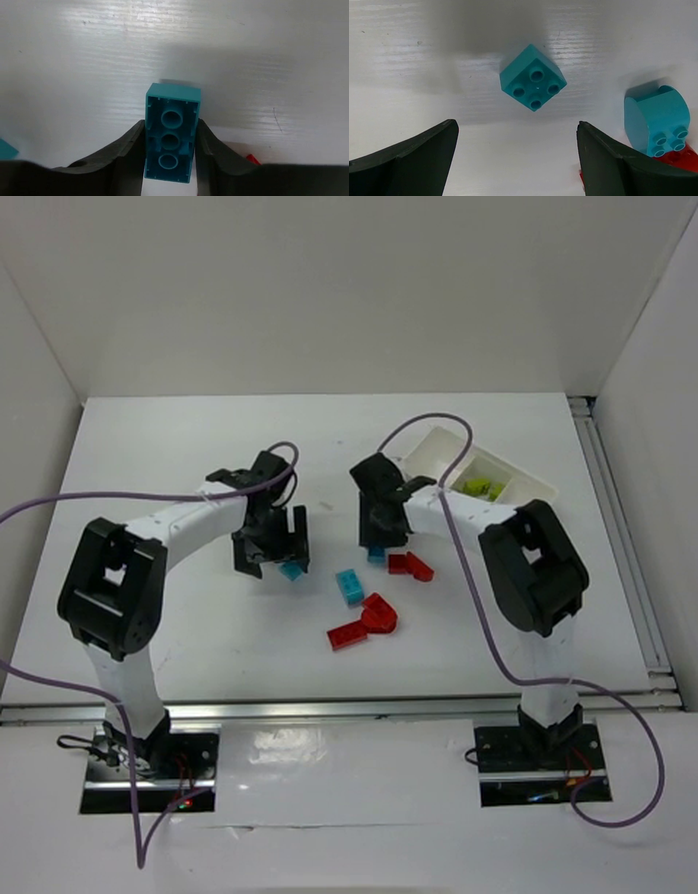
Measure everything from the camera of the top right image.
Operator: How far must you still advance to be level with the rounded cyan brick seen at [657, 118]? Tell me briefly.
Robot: Roughly 1.3cm ahead of the tips.
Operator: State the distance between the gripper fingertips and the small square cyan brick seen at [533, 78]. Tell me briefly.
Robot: About 3.4cm.
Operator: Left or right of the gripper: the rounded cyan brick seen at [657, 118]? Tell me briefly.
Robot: Right, I think.
